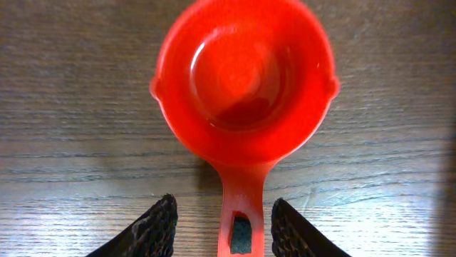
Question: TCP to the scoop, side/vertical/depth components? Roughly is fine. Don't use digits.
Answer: right: eight millimetres / up: forty-five millimetres / forward: thirty millimetres

